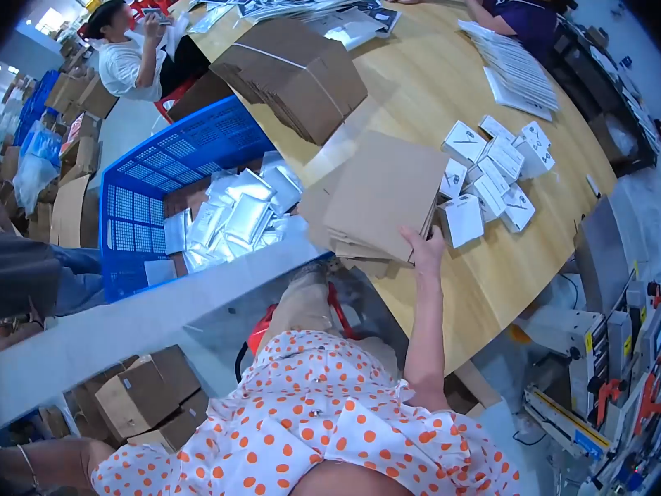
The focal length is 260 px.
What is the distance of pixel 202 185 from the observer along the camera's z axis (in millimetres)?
1341

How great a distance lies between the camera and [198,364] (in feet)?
4.153

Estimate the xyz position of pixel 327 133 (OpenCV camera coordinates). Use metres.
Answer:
(-0.009, -0.303, 0.628)

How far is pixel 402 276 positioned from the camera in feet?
1.929

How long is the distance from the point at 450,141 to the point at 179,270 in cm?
140.2

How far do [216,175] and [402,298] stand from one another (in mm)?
1244

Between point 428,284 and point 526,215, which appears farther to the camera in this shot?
point 526,215

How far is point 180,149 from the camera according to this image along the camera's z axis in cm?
101.8

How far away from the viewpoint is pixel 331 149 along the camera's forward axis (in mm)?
638

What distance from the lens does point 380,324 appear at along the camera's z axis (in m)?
1.336

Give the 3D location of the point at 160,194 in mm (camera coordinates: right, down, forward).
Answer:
(-1066, -353, 1321)

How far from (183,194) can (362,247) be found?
1.328 meters

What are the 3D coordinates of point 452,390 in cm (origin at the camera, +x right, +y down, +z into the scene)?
(75.2, 86.1, 125.4)

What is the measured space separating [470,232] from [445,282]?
0.139 m

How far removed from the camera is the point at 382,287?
594 millimetres

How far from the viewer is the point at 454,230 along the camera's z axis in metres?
0.533

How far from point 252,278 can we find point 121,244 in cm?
100.4

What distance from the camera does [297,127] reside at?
601mm

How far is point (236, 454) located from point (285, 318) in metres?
0.420
